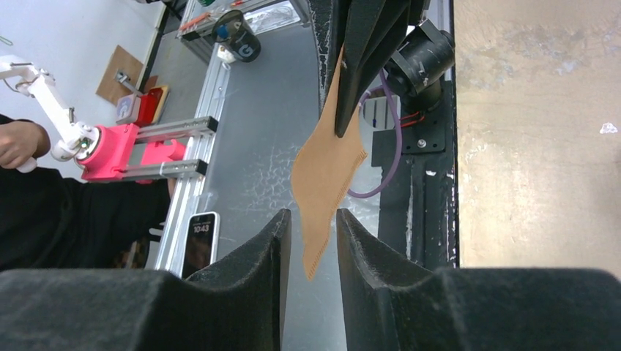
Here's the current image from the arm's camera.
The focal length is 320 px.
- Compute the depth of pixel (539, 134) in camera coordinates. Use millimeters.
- Its depth is about 437 mm.
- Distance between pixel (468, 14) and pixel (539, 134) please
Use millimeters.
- About 260 mm apart.
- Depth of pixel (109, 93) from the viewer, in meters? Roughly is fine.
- Pixel (109, 93) sits about 2.38 m away.
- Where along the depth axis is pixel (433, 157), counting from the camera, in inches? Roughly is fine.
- About 19 in from the camera.
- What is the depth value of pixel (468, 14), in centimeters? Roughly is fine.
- Depth: 55 cm.
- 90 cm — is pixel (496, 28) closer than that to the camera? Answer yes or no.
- yes
